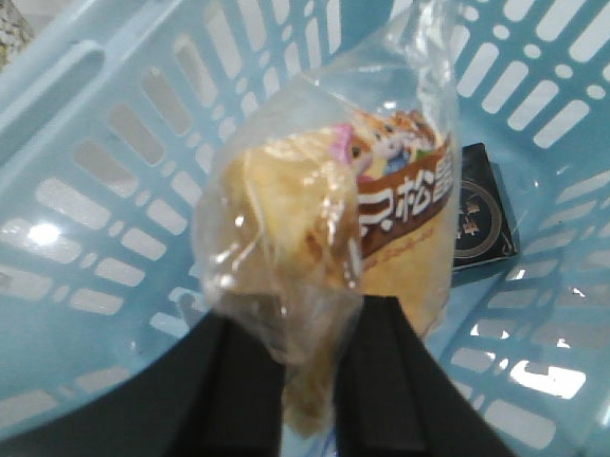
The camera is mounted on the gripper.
1. What's the camera depth reading for point 373,175? Answer in m. Answer in a sentence.
Point 373,175 appears at a camera distance of 0.125 metres.
2. Does point 609,5 fall at a range of less than 0.13 metres from the camera?
No
3. Are the camera and point 190,247 separated by more than 0.16 metres?
Yes
